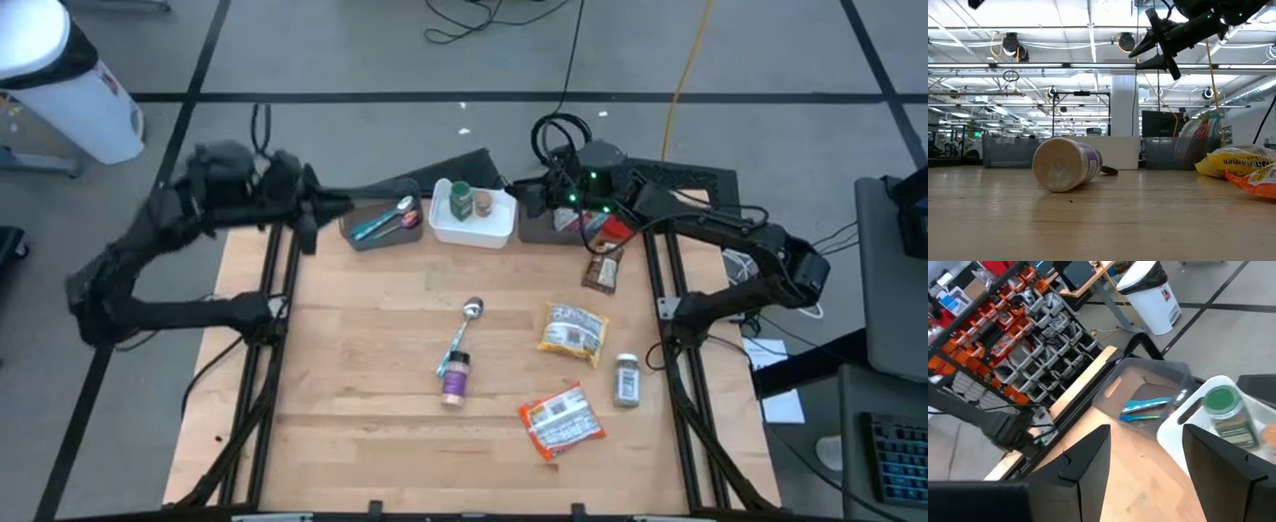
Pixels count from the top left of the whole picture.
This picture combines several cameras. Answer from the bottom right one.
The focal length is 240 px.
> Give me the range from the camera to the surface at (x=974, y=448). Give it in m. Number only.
3.22
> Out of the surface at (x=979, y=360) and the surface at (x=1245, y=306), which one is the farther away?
surface at (x=979, y=360)
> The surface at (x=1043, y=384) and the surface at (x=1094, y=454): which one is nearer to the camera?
surface at (x=1094, y=454)
